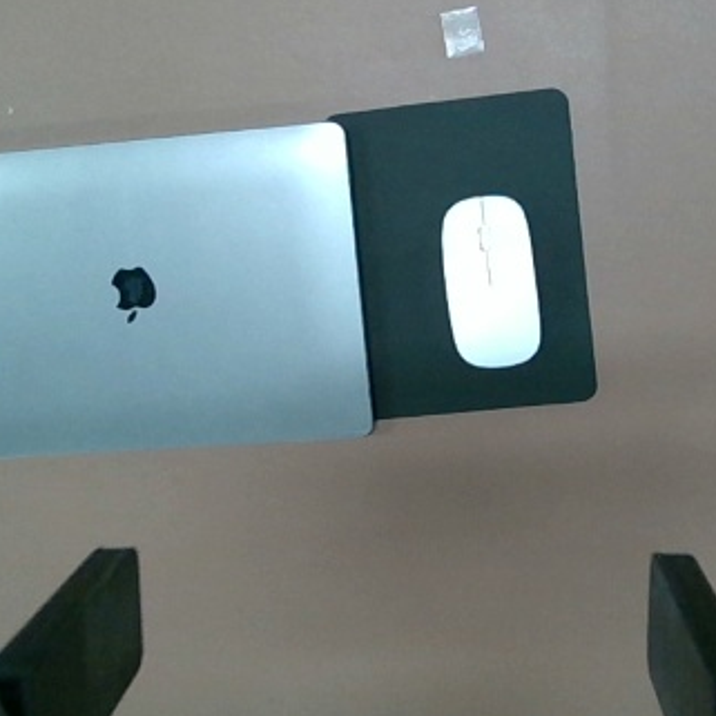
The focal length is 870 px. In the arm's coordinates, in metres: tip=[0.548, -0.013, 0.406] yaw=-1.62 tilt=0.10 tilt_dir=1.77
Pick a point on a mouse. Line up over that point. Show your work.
Mouse: at (491, 286)
Going straight down, the gripper lands at: (493, 271)
Offset right in the image ≈ -0.002 m
Offset up in the image ≈ -0.010 m
Image right, in the arm's axes = (cos(yaw), sin(yaw)) = (cos(-1.62), sin(-1.62)) = (-0.049, -0.999)
Image up, in the arm's axes = (-sin(yaw), cos(yaw)) = (0.999, -0.049)
Move = offset right × image right + offset up × image up = -0.002 × (-0.049, -0.999) + (-0.010) × (0.999, -0.049) = (-0.010, 0.002) m
New position = tip + move = (0.548, -0.013) + (-0.010, 0.002) = (0.538, -0.011) m
Distance to move = √((-0.010)² + 0.002²) = 0.010 m
Lined up already (within 0.02 m)? 0.010 < 0.02, so yes
